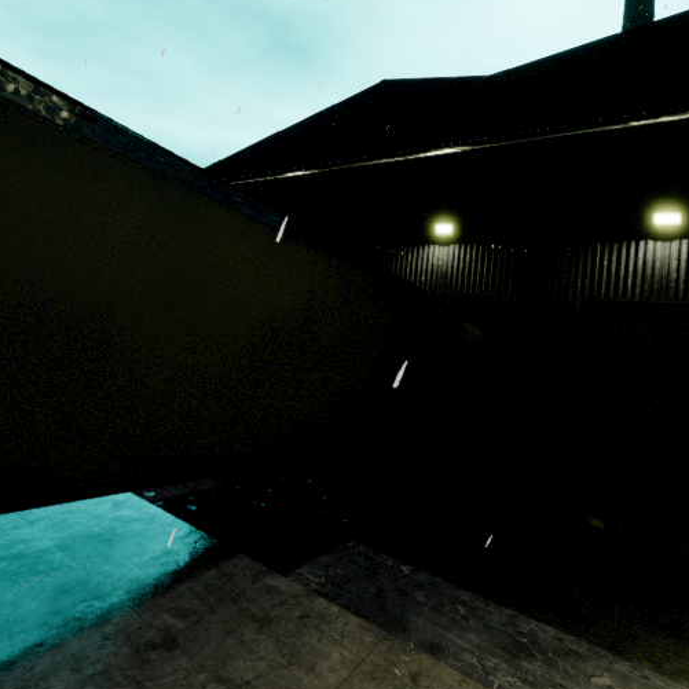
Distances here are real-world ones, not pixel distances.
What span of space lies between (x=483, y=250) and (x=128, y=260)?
10301 mm

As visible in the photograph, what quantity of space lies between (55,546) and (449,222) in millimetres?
11332

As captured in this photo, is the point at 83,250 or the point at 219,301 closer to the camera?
the point at 83,250

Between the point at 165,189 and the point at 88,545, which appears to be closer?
the point at 165,189

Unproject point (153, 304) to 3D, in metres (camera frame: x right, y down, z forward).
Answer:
(-1.62, -0.36, 3.64)

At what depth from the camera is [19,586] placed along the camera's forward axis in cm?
388

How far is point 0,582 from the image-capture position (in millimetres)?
3900

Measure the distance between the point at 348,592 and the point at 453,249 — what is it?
9437mm

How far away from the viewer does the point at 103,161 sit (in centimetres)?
313

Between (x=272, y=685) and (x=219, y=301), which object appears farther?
(x=219, y=301)

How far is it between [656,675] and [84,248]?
6.63 metres

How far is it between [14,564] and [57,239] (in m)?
3.21

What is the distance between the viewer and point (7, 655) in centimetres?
317

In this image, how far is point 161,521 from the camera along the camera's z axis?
5.29 m

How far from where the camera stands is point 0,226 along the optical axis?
2670mm

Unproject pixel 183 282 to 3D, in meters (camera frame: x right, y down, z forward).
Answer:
(-1.45, -0.58, 3.86)

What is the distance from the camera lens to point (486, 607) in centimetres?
557

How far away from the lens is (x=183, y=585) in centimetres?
418

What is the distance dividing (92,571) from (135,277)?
2837 mm

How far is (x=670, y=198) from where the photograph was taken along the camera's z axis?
9.73 metres

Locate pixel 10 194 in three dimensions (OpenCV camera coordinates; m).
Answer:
(-2.16, -0.98, 2.68)

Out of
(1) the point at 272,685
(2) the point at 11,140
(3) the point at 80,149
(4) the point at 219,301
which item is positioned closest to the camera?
(2) the point at 11,140

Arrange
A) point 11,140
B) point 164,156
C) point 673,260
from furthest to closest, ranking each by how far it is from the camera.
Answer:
point 673,260 → point 164,156 → point 11,140
